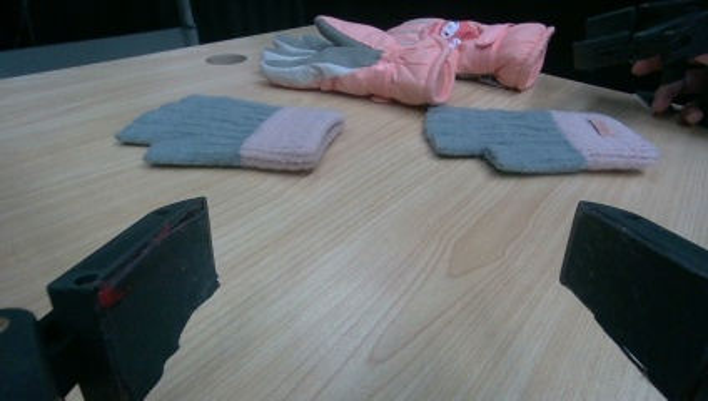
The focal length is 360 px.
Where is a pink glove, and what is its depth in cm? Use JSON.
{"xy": [500, 49], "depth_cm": 36.8}
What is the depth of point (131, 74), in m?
0.398
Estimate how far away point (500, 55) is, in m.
0.368
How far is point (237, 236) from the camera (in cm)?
19.1
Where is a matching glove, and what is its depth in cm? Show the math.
Location: (535, 142)
Edges: (425, 136), (654, 147)
Span in pixels = √((654 − 425)² + (147 − 136)²) = 229 px
Physical span ≈ 16.1 cm
Distance = focal length × physical span / span in pixels = 360 × 16.1 / 229 = 25.3 cm
